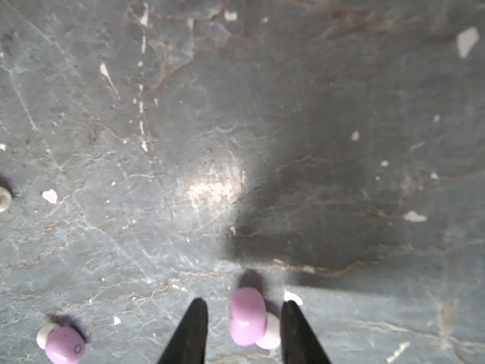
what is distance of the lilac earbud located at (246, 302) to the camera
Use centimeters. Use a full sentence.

The depth of the lilac earbud located at (246, 302) is 10.6cm.

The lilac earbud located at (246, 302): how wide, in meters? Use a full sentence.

In reality, the lilac earbud located at (246, 302) is 0.014m wide.

